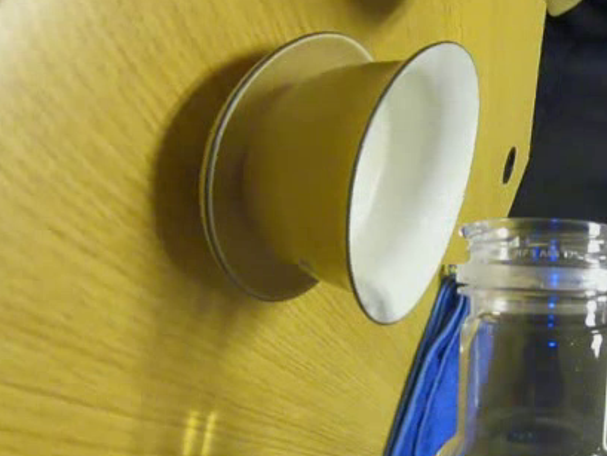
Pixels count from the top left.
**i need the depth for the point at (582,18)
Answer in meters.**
about 0.596 meters

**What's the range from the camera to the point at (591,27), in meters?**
about 0.596 meters

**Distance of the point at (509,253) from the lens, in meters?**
about 0.083 meters

